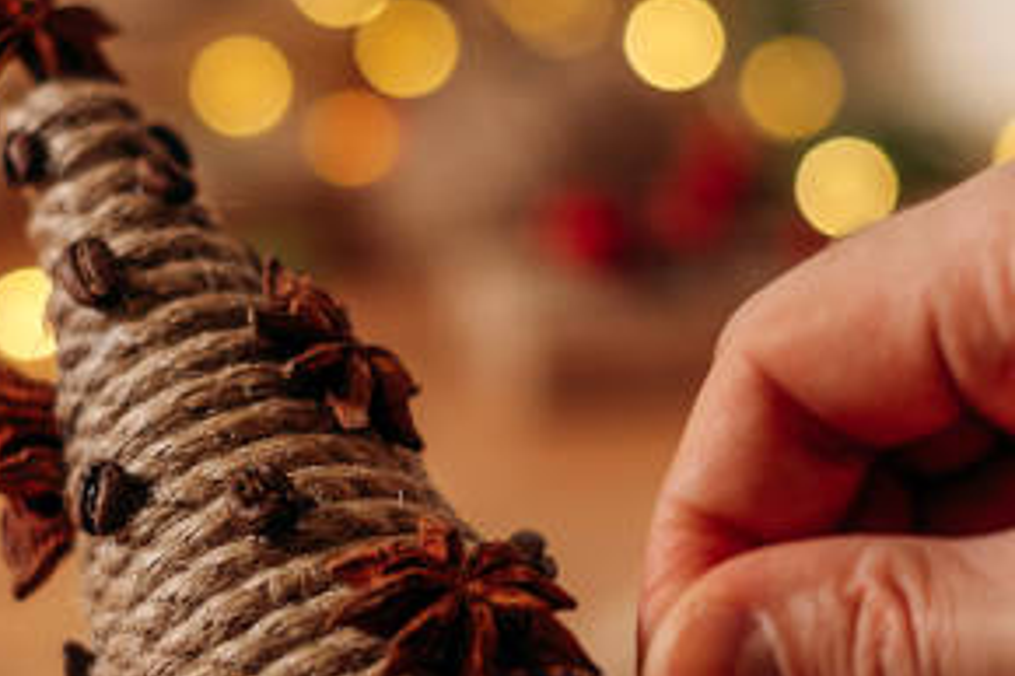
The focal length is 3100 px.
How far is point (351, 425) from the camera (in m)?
0.378
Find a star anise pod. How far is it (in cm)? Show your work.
Position in the image: (456, 611)
Endpoints: (330, 565), (593, 663)
Apparent size = √((593 − 330)² + (663 − 565)²) = 281 px
Real size ≈ 3.2 cm
Distance from the camera = focal length × real size ÷ apparent size = 3100 × 3.2 ÷ 281 = 35.3 cm
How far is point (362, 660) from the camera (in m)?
0.352
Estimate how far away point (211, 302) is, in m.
0.373
